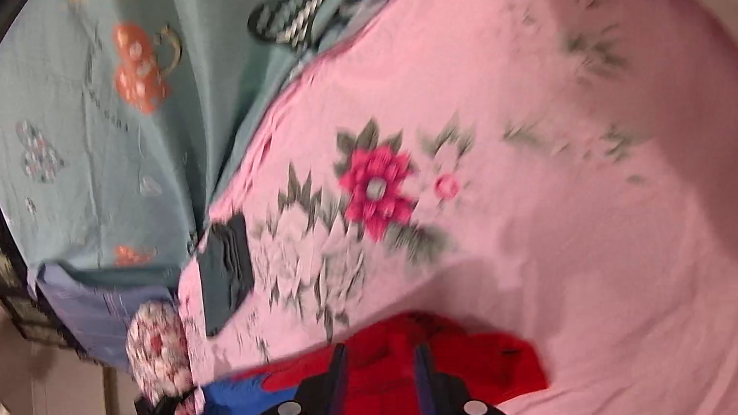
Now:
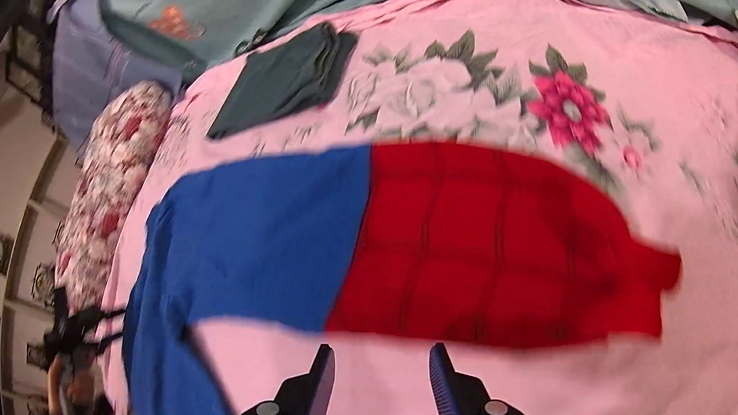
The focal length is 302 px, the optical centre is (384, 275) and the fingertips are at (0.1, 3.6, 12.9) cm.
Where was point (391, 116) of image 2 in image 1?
[284, 283]
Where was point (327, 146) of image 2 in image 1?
[268, 325]
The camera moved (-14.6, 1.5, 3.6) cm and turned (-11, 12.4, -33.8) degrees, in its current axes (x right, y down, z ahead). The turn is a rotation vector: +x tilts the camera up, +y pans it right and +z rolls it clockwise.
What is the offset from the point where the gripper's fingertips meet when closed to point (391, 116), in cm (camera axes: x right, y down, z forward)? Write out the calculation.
Match in image 1: (284, 283)
Lens distortion: significant, but it mostly cancels in the depth
Corrected for the turn = (284, 283) rotated by (11, -12.4, 33.8) degrees = (236, 140)
Parallax in x = 236 − 391 = -155 px
Pixels from centre = 236 − 384 = -148 px
Depth = (focal length × move right − pixels from centre × move ahead) ÷ parallax = (302 × (-14.6) − (-148) × 3.6) ÷ (-155) = (-4409.2 − (-532.8)) ÷ (-155) = -3876.4 ÷ (-155) = 25.0 cm
Right of the camera ≈ 0.6 cm
Down from the camera ≈ -14.6 cm
Offset = (right, down, depth) − fingertips = (0.6, -14.6, 25.0) − (0.1, 3.6, 12.9) = (0.5, -18.2, 12.1) cm
Would closing now pinch that exact spot? no
